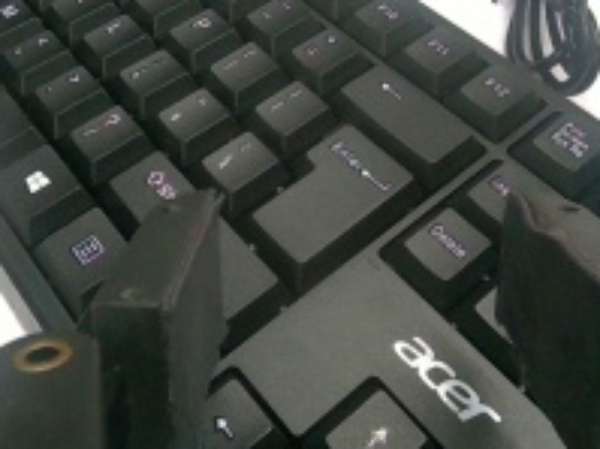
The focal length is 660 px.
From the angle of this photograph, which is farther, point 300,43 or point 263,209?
point 300,43

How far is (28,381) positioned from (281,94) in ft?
0.352

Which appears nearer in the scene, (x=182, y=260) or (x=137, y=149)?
(x=182, y=260)

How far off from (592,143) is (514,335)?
0.226 ft

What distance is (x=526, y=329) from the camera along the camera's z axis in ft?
0.296

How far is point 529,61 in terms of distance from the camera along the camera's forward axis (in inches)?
7.50

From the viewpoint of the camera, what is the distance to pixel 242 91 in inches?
6.30

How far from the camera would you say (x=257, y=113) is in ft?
0.509

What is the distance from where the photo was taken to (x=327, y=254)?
0.448 feet

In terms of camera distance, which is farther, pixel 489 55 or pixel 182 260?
pixel 489 55

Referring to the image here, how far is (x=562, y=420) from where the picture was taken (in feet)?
0.266

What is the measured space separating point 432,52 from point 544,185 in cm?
4.5

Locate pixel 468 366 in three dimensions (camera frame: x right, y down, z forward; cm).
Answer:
(3.2, 2.7, 12.5)

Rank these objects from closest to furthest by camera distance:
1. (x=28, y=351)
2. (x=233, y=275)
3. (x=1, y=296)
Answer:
(x=28, y=351)
(x=233, y=275)
(x=1, y=296)

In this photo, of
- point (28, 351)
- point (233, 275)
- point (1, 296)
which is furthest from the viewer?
point (1, 296)

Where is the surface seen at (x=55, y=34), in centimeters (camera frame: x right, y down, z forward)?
(-6.9, -5.4, 18.5)

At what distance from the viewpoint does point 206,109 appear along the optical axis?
0.158 meters

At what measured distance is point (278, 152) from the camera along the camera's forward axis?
0.153 metres

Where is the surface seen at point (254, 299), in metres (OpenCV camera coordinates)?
(-0.009, 0.015, 0.131)

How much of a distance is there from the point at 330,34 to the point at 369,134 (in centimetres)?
3.3

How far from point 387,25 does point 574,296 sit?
4.42 inches

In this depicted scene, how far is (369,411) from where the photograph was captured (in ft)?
0.389
